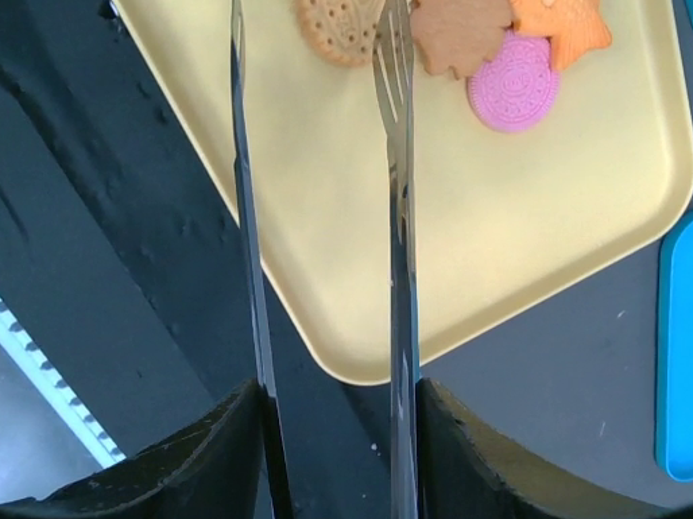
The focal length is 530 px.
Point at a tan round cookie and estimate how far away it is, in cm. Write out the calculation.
Location: (337, 19)
Opposite edges: (301, 28), (375, 28)
Size in pixels = 375 - 301 = 74 px
Actual size: about 3.0 cm
Distance from the camera = focal length * actual size / size in pixels = 530 * 3.0 / 74 = 21.5 cm
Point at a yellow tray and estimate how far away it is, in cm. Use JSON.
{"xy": [526, 212], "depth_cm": 27.1}
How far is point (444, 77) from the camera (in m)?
0.238
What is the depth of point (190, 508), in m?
0.077
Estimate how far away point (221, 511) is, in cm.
9.5
